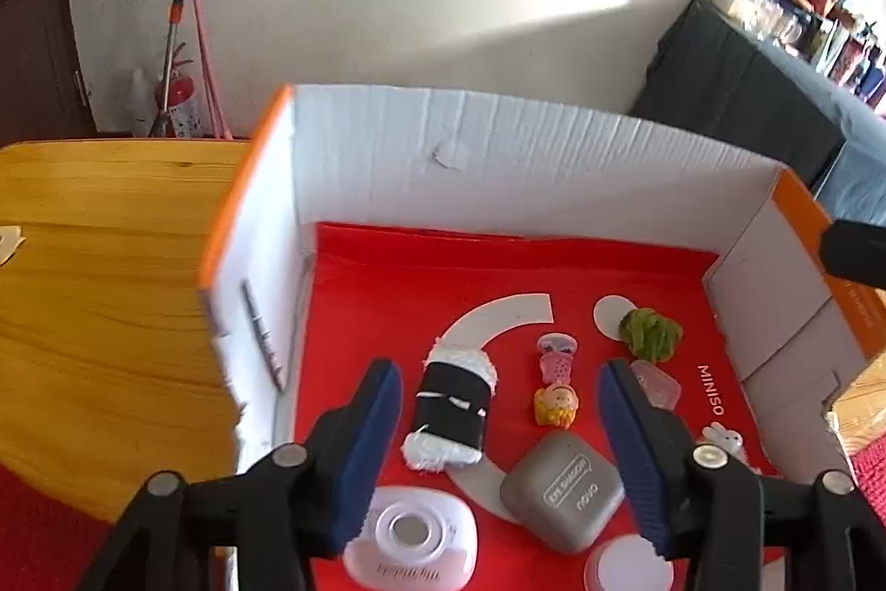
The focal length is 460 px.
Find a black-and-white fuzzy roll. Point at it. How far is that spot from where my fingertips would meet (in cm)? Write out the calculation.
Where the fingertips would meet: pixel (497, 371), depth: about 13.1 cm
Black-and-white fuzzy roll: pixel (451, 411), depth: about 18.9 cm
Ahead = object depth - fingertip depth = 18.9 - 13.1 = 5.8 cm
Right of the fingertips: about -2.0 cm
Down from the fingertips: about 3.4 cm
Distance = sqrt(ahead^2 + right^2 + down^2) = sqrt(5.8^2 + (-2.0)^2 + 3.4^2) = 7.0 cm
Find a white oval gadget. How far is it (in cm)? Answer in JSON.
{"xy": [413, 549], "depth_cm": 13.9}
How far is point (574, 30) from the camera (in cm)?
109.4
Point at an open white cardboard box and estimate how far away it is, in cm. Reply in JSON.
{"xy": [498, 153], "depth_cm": 22.0}
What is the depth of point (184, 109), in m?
1.040
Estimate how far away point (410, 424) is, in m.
0.201
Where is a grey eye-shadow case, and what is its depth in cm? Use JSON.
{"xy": [563, 489], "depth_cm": 17.6}
